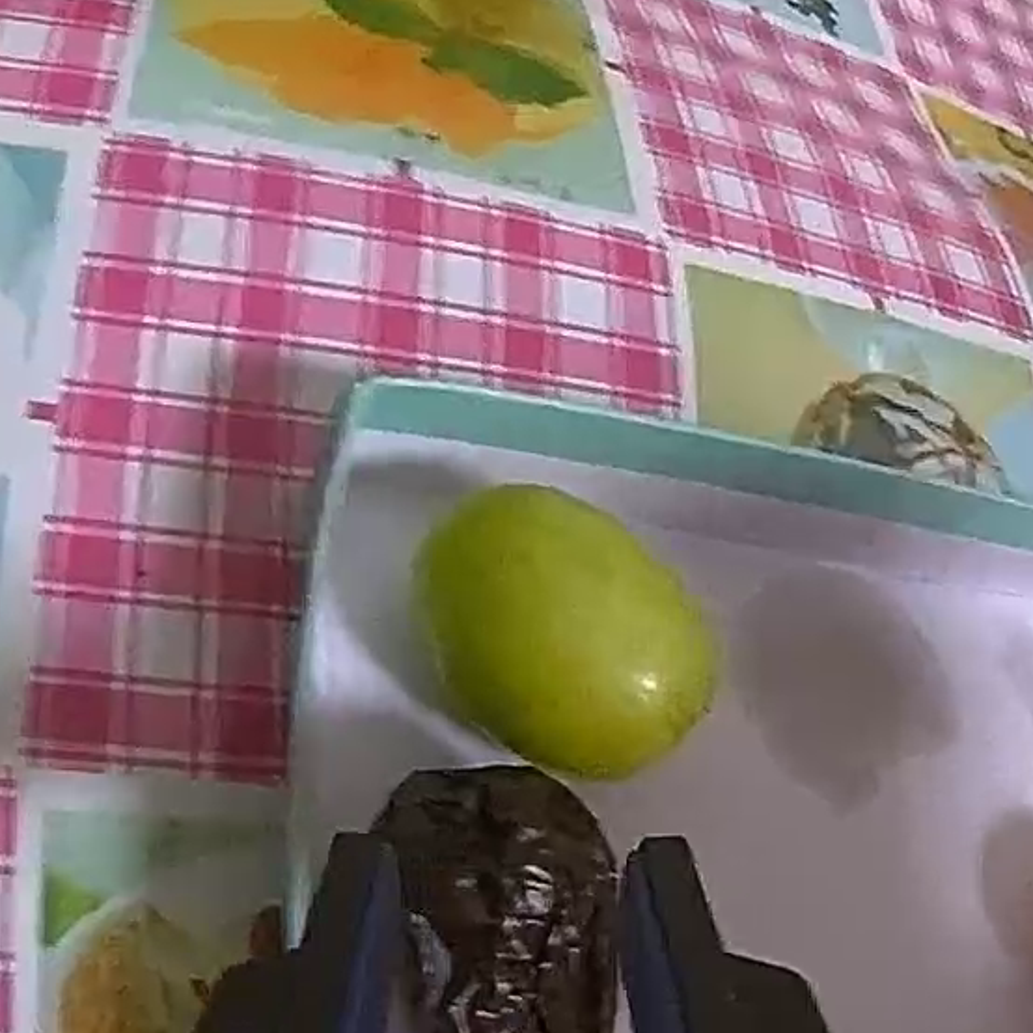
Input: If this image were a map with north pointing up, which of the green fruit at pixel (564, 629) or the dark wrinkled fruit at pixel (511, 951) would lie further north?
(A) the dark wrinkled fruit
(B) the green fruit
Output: B
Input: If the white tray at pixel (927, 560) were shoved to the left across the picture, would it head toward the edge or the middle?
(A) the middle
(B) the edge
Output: A
